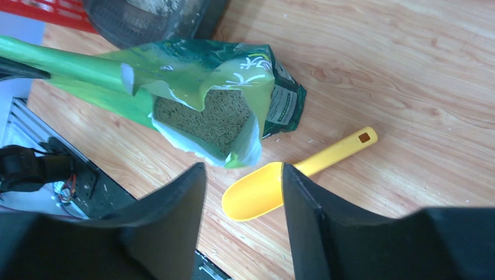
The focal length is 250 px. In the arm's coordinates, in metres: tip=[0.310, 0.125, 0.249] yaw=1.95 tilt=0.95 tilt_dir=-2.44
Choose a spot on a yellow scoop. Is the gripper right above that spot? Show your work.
Yellow scoop: at (262, 189)
Where the gripper would land: (308, 151)
Error right in the picture ≈ -0.057 m
Error up in the picture ≈ -0.054 m
Picture right, in the arm's axes = (cos(yaw), sin(yaw)) = (cos(1.95), sin(1.95)) = (-0.370, 0.929)
Picture up, in the arm's axes = (-sin(yaw), cos(yaw)) = (-0.929, -0.370)
Move = error right · picture right + error up · picture up = -0.057 · (-0.370, 0.929) + (-0.054) · (-0.929, -0.370) = (0.071, -0.033) m
New position = tip + move = (0.310, 0.125) + (0.071, -0.033) = (0.381, 0.092) m
Length of the move = √(0.071² + (-0.033)²) = 0.078 m
Lined up (within 0.02 m)? 0.078 ≥ 0.02, so no
